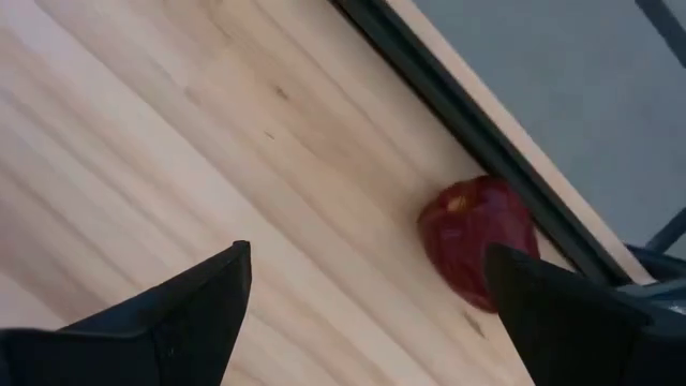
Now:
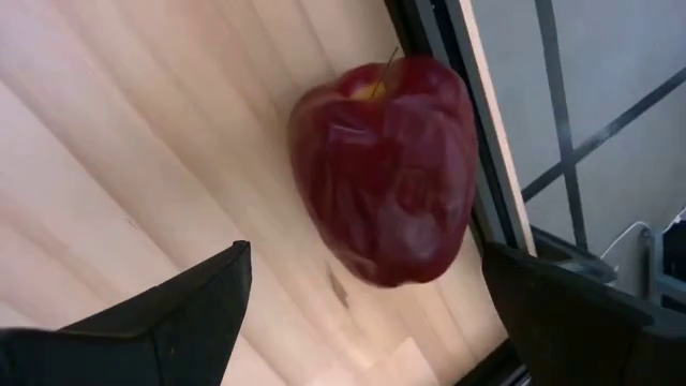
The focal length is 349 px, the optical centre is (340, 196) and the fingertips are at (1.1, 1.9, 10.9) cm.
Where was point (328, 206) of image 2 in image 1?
[449, 270]
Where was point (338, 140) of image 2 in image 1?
[445, 236]
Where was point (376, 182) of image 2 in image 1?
[471, 254]
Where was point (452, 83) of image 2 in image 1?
[504, 191]
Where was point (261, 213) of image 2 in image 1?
[411, 278]
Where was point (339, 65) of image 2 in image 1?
[436, 183]
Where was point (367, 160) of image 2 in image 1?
[463, 244]
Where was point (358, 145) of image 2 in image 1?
[456, 237]
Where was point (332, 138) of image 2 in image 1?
[442, 236]
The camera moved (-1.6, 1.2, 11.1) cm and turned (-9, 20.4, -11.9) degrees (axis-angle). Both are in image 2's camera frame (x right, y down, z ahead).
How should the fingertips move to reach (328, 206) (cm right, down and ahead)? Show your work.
In image 1: (449, 270)
Lens distortion: small
With the camera's turn undone = (449, 270) rotated by (9, -20.4, 11.9) degrees = (310, 219)
Disparity in x = 310 - 328 = -18 px
Pixels from centre = 310 - 340 = -30 px
Depth = (focal length · move right - pixels from centre · move ahead) / disparity = (349 · (-1.6) - (-30) · 11.1) / (-18) = (-558.4 - (-333)) / (-18) = -225.4 / (-18) = 12.5 cm
Right of the camera = (x - centre x) · depth / focal length = (328 - 340) · 12.5 / 349 = -0.4 cm
Down from the camera = (y - centre y) · depth / focal length = (206 - 196) · 12.5 / 349 = 0.4 cm
From the fingertips = (right, down, depth) - fingertips = (-0.4, 0.4, 12.5) - (1.1, 1.9, 10.9) = (-1.5, -1.5, 1.6) cm
Between the fingers? no
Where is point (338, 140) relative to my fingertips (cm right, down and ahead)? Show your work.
In image 1: (445, 236)
Lens distortion: small
With the camera's turn undone = (445, 236) rotated by (9, -20.4, 11.9) degrees = (314, 188)
Disparity in y = 188 - 140 = 48 px
Pixels from centre = 188 - 196 = -8 px
Depth = (focal length · move down - pixels from centre · move ahead) / disparity = (349 · 1.2 - (-8) · 11.1) / 48 = (418.8 - (-88.8)) / 48 = 507.6 / 48 = 10.6 cm
Right of the camera = (x - centre x) · depth / focal length = (338 - 340) · 10.6 / 349 = -0.1 cm
Down from the camera = (y - centre y) · depth / focal length = (140 - 196) · 10.6 / 349 = -1.7 cm
From the fingertips = (right, down, depth) - fingertips = (-0.1, -1.7, 10.6) - (1.1, 1.9, 10.9) = (-1.2, -3.6, -0.3) cm
Between the fingers? no
